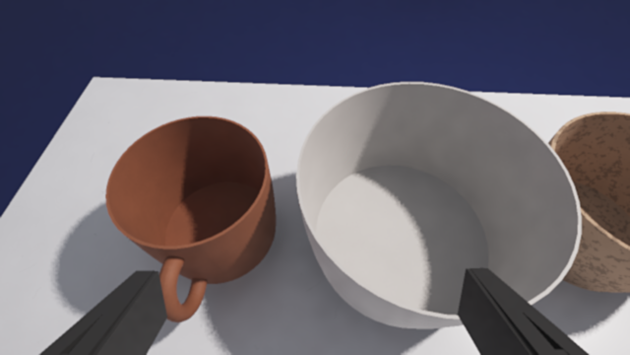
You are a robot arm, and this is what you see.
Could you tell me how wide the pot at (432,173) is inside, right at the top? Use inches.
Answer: 6
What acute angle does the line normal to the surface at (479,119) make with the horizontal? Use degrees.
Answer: 4
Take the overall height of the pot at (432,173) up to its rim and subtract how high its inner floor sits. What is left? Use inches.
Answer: 3
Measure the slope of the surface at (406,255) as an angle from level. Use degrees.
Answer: 0
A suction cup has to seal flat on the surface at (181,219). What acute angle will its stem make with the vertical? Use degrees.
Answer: 0
